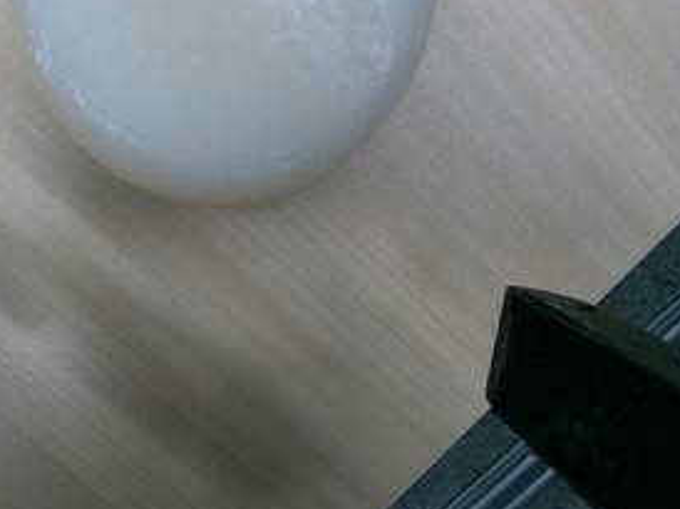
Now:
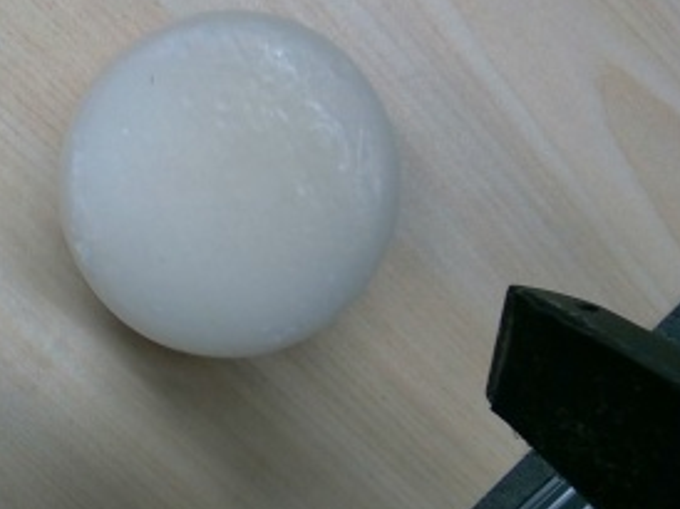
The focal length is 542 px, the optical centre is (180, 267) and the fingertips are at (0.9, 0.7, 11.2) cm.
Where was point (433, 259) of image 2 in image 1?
[463, 108]
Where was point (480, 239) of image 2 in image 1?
[520, 83]
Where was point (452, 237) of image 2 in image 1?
[487, 82]
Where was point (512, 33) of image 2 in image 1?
out of view
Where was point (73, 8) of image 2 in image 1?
out of view
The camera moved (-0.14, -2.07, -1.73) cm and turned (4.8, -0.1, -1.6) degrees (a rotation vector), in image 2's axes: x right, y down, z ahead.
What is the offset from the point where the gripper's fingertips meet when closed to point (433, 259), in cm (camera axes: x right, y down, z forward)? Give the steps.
Match in image 1: (463, 108)
Lens distortion: small
Corrected for the turn = (463, 108) rotated by (-4.8, 0.1, 1.6) degrees = (462, 164)
Disparity in y = 164 − 259 = -95 px
Pixels from centre = 164 − 267 = -103 px
Depth = (focal length × move down − pixels from centre × move ahead) / disparity = (542 × (-2.07) − (-103) × (-1.73)) / (-95) = (-1121.94 − 178.19) / (-95) = -1300.13 / (-95) = 13.7 cm
Right of the camera = (x − centre x) × depth / focal length = (433 − 180) × 13.7 / 542 = 6.4 cm
Down from the camera = (y − centre y) × depth / focal length = (259 − 267) × 13.7 / 542 = -0.2 cm
From the fingertips = (right, down, depth) − fingertips = (6.4, -0.2, 13.7) − (0.9, 0.7, 11.2) = (5.5, -0.9, 2.5) cm
If I closed now, would that point be between the fingertips? no
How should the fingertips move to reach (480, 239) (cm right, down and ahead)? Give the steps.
Match in image 1: (520, 83)
Lens distortion: small
Corrected for the turn = (520, 83) rotated by (-4.8, 0.1, 1.6) degrees = (518, 141)
Disparity in y = 141 − 239 = -98 px
Pixels from centre = 141 − 267 = -126 px
Depth = (focal length × move down − pixels from centre × move ahead) / disparity = (542 × (-2.07) − (-126) × (-1.73)) / (-98) = (-1121.94 − 217.98) / (-98) = -1339.92 / (-98) = 13.7 cm
Right of the camera = (x − centre x) × depth / focal length = (480 − 180) × 13.7 / 542 = 7.6 cm
Down from the camera = (y − centre y) × depth / focal length = (239 − 267) × 13.7 / 542 = -0.7 cm
From the fingertips = (right, down, depth) − fingertips = (7.6, -0.7, 13.7) − (0.9, 0.7, 11.2) = (6.7, -1.4, 2.5) cm
If I closed now, would that point be between the fingertips? no
